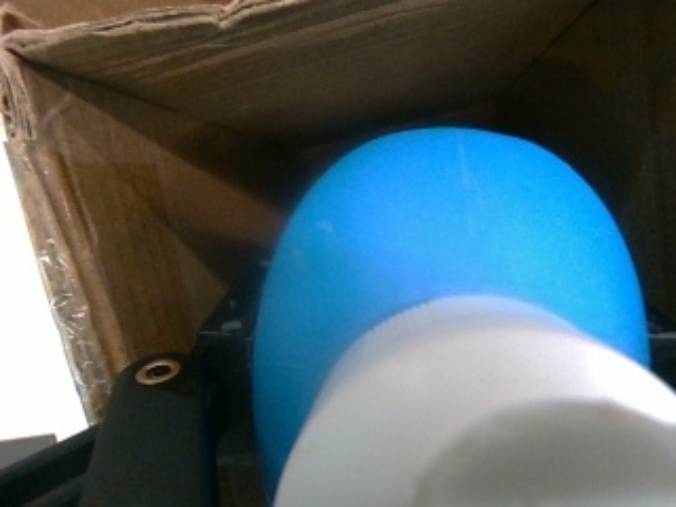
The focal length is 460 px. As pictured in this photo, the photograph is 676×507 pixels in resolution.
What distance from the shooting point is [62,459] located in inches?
2.91

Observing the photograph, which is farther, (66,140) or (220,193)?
(220,193)

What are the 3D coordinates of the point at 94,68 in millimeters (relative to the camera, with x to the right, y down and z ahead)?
(-35, -27, 69)

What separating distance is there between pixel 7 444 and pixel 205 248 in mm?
272

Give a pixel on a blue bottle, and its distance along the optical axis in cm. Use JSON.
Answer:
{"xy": [455, 243], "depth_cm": 7.2}

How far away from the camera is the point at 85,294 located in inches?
2.79

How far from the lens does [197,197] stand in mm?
106

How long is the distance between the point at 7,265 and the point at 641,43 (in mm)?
304

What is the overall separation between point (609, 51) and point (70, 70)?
0.097 metres

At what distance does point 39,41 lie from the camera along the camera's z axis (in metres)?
0.061

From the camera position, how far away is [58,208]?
68 mm

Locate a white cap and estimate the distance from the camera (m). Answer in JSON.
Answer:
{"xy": [497, 421], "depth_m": 0.048}

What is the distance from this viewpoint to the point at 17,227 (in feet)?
0.857

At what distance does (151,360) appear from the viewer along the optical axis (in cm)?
7.6

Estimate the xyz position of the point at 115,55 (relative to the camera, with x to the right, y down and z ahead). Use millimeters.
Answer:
(-31, -28, 66)

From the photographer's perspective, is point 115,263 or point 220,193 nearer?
point 115,263

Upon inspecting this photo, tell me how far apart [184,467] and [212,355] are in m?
0.024

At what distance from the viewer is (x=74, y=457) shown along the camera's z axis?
7.5 cm

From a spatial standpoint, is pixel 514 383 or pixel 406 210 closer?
pixel 514 383
